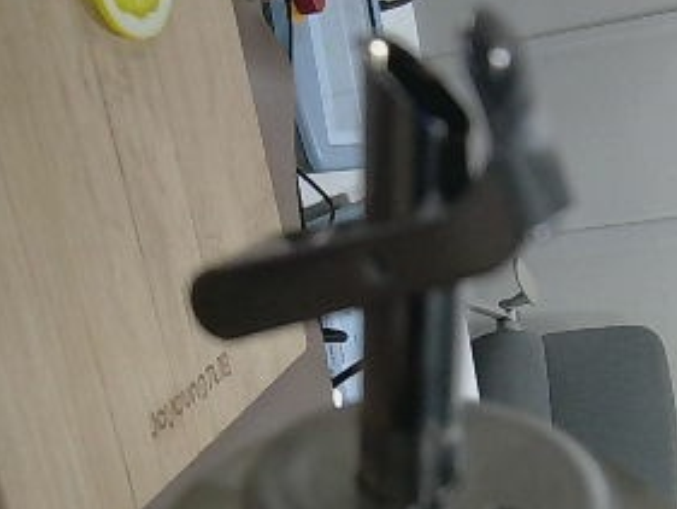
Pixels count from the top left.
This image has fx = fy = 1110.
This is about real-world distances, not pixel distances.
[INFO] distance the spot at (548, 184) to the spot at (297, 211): 43.2 cm
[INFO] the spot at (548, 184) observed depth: 15.0 cm
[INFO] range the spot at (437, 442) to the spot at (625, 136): 232.4 cm
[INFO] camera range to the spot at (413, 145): 15.2 cm
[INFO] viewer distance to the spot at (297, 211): 57.9 cm
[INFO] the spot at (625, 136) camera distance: 239.6 cm
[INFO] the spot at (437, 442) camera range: 16.5 cm
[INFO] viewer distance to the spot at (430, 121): 15.1 cm
